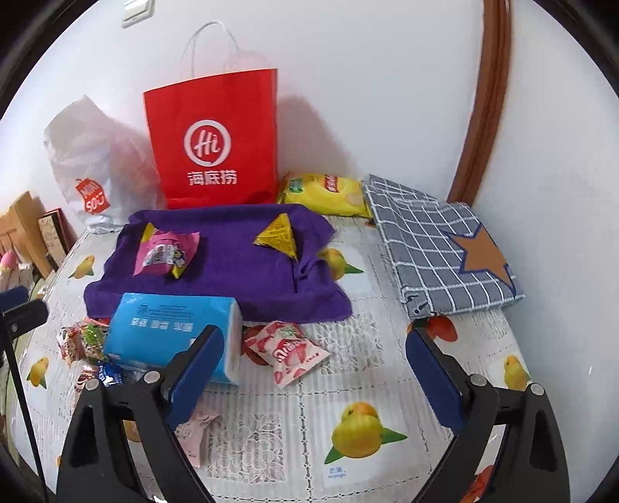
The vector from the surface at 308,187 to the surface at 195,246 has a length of 0.23 m.
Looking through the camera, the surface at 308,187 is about 0.44 m away.
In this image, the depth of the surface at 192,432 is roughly 0.16 m.
